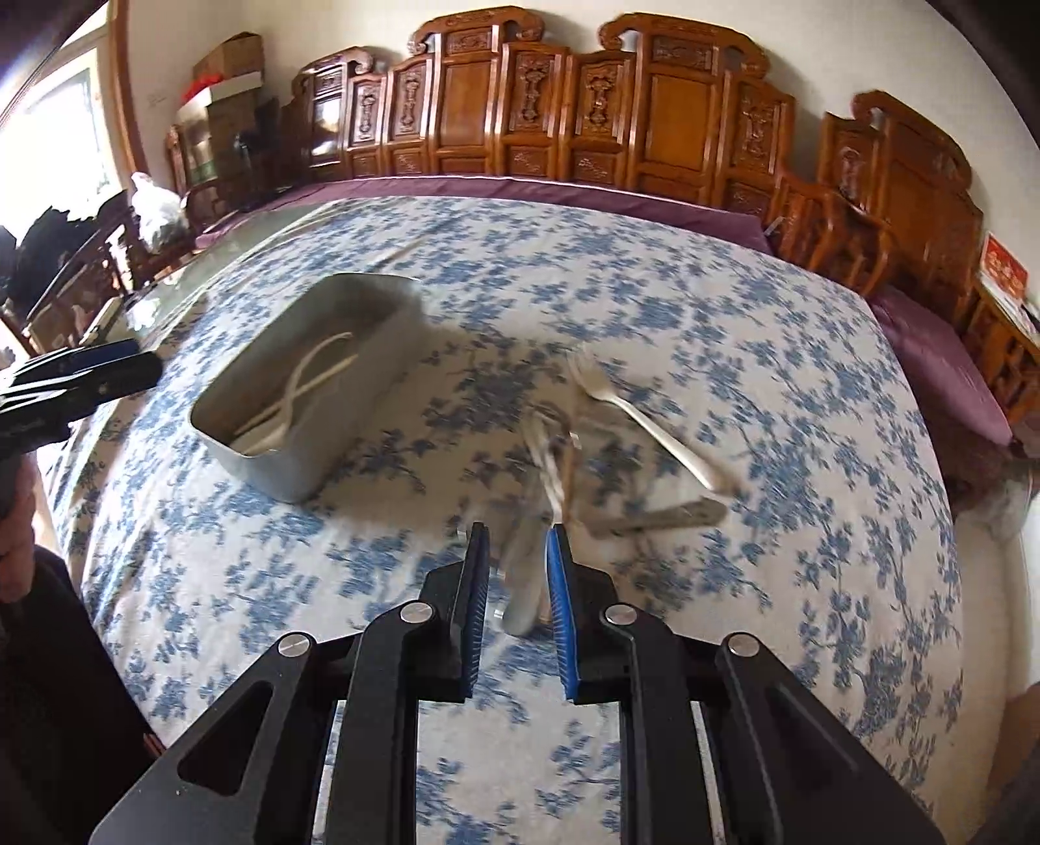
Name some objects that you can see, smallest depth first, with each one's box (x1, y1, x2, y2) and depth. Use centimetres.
silver fork: [567, 351, 736, 495]; 31.2 cm
gray rectangular container: [190, 273, 425, 502]; 35.9 cm
purple seat cushion: [196, 176, 772, 255]; 82.6 cm

